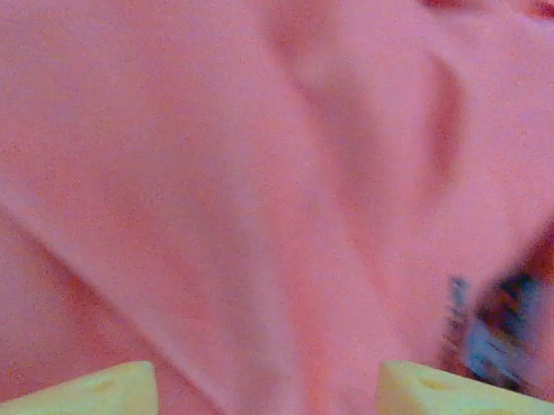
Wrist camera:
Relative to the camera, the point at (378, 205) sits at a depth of 15.7 cm.
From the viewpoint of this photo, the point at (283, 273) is 14.4 cm away.
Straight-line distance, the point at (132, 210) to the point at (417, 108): 10.3 cm.
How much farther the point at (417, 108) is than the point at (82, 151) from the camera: 4.8 cm.
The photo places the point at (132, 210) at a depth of 11.8 cm.
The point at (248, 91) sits 12.7 cm from the camera.
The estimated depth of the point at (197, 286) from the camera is 13.1 cm.
